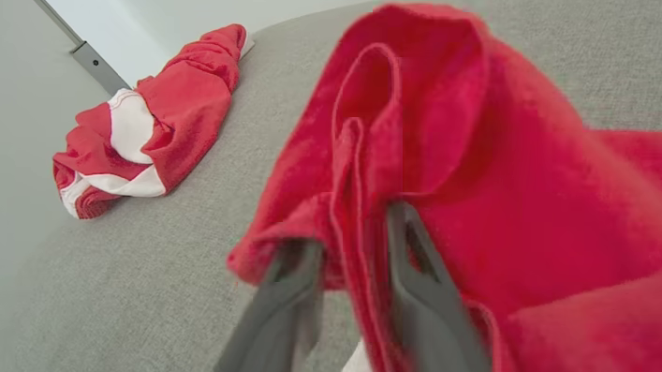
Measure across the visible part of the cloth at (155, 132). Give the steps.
Physical size ≈ 17.4 cm
Opposite edges: (60, 193), (238, 79)
Size in the image = sqrt((238 - 60)^2 + (193 - 79)^2) = 211 px
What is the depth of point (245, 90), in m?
0.39
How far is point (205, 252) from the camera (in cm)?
25.5
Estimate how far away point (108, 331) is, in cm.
26.7
